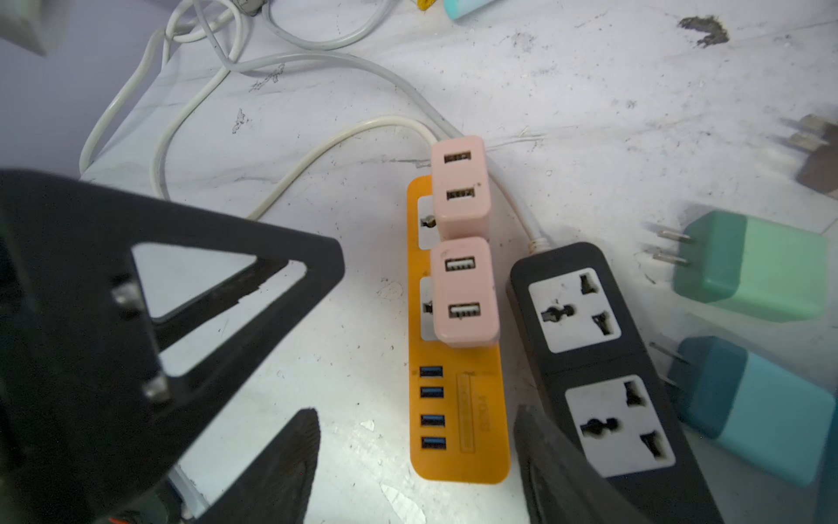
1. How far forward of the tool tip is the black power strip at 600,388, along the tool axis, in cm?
Roughly 3.3 cm.
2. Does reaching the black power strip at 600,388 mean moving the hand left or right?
I'm going with right.
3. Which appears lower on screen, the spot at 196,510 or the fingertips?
The spot at 196,510 is lower in the frame.
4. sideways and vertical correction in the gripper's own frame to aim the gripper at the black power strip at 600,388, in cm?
Move the gripper 8.8 cm to the right and 2.6 cm down.
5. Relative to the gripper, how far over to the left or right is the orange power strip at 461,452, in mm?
Roughly 24 mm to the right.
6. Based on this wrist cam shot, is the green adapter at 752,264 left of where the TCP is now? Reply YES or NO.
NO
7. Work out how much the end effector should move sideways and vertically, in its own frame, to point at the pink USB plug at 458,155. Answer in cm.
The alignment correction needed for the pink USB plug at 458,155 in the gripper frame is 2.3 cm to the right and 6.3 cm up.
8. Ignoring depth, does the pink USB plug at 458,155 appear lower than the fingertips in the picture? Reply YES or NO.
NO.
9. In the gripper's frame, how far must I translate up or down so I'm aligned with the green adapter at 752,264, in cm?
The TCP, moving up or down in gripper coordinates to center on the green adapter at 752,264, needs to go 2.0 cm up.
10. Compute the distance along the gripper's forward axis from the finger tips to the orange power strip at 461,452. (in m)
About 0.025 m.
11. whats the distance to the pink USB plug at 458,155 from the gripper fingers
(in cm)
I estimate 10.6 cm.
